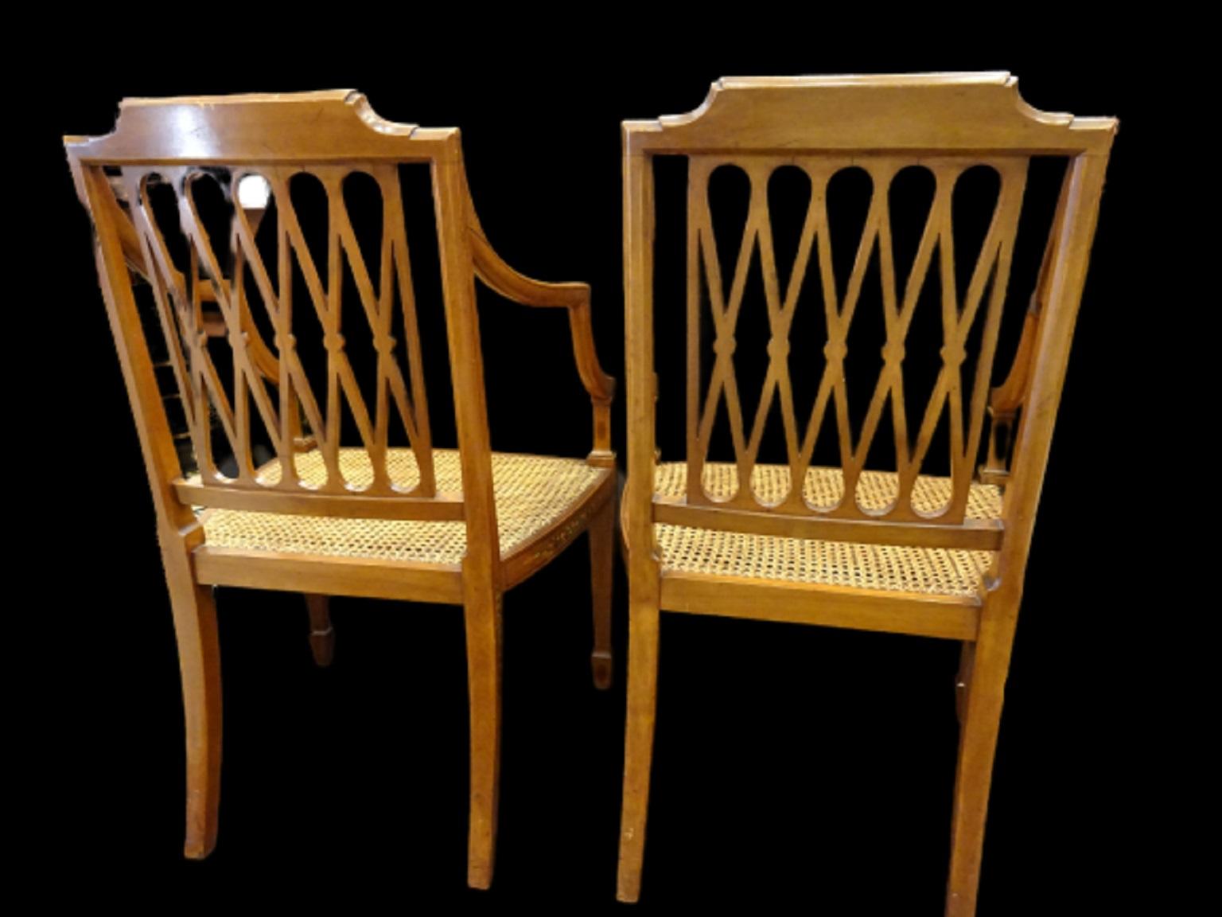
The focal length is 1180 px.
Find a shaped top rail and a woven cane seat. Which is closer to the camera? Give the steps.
Shaped top rail: at (870, 116), depth ≈ 111.1 cm
Woven cane seat: at (410, 540), depth ≈ 144.4 cm
Comparison: 111.1 < 144.4
Closer to the camera: shaped top rail
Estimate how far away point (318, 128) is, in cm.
119.8
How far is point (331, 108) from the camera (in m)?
1.189
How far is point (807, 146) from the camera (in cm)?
113.1
